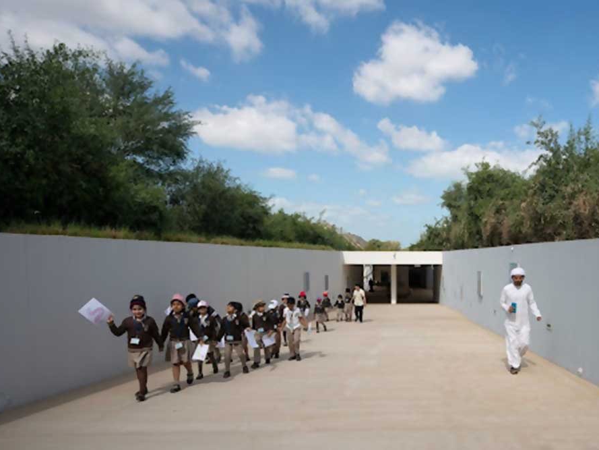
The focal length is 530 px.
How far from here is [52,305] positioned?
827cm

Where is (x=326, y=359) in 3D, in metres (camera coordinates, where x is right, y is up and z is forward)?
(0.60, -2.98, 11.87)

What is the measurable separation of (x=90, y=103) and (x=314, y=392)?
18607mm

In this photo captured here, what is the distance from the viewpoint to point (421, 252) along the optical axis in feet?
108

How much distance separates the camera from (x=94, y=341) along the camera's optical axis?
919cm

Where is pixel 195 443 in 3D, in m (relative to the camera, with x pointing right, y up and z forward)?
(-1.15, -2.41, 5.93)

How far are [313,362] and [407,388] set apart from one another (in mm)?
3230

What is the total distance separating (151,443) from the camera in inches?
234

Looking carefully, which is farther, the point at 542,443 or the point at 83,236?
the point at 83,236

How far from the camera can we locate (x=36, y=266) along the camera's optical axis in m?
8.04

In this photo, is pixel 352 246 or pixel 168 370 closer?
pixel 168 370

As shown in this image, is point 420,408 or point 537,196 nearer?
point 420,408

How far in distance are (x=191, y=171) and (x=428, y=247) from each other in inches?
1295

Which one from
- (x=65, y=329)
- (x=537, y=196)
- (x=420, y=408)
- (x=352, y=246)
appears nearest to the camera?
(x=420, y=408)

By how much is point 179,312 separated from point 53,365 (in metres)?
2.01

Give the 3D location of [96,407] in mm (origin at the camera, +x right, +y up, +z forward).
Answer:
(-2882, -2579, 7629)

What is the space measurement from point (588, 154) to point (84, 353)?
64.3ft

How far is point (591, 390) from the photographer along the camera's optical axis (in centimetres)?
816

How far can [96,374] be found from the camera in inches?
364

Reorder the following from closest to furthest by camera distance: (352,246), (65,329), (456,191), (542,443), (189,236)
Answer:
(542,443) → (65,329) → (189,236) → (456,191) → (352,246)

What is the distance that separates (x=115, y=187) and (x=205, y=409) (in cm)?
950

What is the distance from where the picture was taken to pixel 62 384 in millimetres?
8393

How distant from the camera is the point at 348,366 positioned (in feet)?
35.1
